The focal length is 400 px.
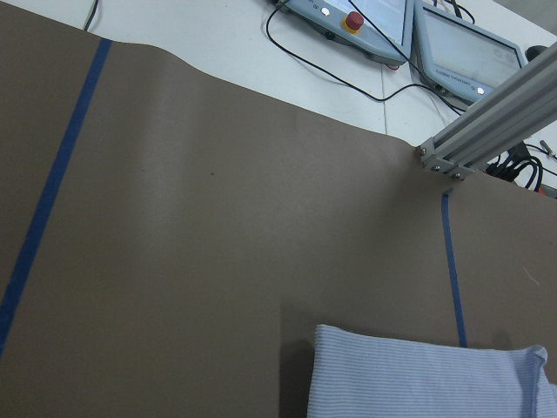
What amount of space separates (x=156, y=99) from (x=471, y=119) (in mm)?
327

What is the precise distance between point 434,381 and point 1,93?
44.4 cm

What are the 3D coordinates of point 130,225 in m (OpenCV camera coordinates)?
(-0.118, 0.011, 0.323)

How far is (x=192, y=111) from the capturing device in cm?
39.1

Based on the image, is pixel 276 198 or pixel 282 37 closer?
pixel 276 198

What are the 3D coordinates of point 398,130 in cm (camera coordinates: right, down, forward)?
(19.9, -13.5, 67.5)

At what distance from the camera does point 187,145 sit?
374 millimetres

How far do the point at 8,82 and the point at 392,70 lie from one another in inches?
23.99

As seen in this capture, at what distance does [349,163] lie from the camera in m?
0.45

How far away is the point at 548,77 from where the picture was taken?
35.9 cm

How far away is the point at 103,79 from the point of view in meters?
0.36

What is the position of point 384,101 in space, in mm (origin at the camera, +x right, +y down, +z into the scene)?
(179, -187, 689)

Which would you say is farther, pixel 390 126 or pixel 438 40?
pixel 438 40

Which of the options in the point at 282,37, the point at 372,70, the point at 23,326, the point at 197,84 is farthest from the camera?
the point at 372,70

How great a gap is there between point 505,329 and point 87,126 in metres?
0.47

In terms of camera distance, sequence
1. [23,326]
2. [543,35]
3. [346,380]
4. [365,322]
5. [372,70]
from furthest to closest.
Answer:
[543,35] → [372,70] → [365,322] → [346,380] → [23,326]

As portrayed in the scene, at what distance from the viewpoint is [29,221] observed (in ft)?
0.96

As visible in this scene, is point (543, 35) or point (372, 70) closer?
point (372, 70)

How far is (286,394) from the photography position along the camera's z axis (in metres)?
0.32

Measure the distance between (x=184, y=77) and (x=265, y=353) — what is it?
0.889ft

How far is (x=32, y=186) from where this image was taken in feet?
1.00

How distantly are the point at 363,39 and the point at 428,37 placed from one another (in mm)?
180

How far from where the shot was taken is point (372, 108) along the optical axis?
2.202 feet
